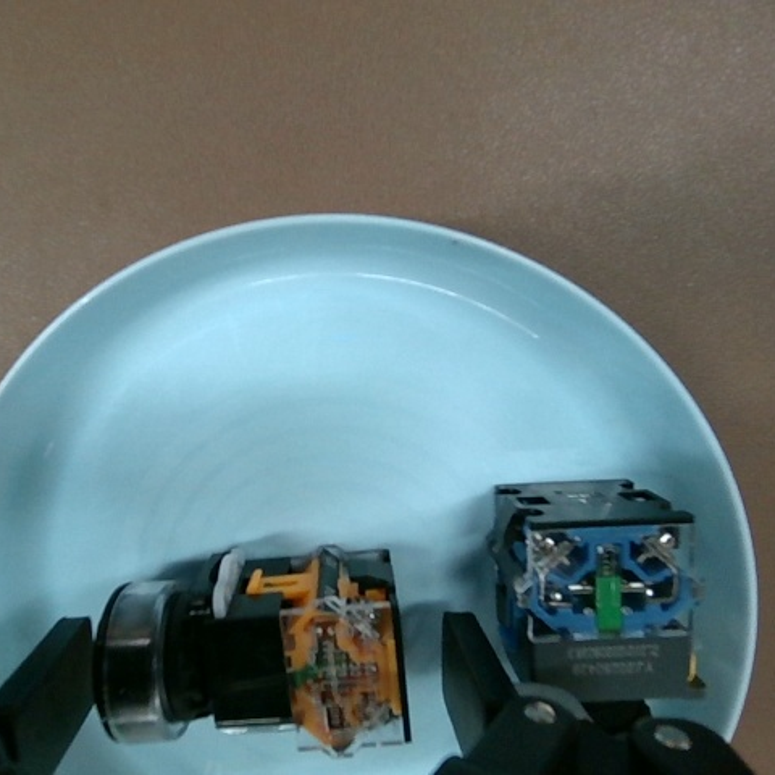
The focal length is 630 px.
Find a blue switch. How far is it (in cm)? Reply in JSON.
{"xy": [598, 599], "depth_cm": 12.5}
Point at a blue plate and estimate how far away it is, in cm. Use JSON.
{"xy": [336, 406], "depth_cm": 14.9}
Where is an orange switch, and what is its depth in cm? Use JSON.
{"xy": [273, 646], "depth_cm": 13.1}
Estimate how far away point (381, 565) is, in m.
0.145
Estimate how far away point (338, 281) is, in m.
0.142
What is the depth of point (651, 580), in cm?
12.5
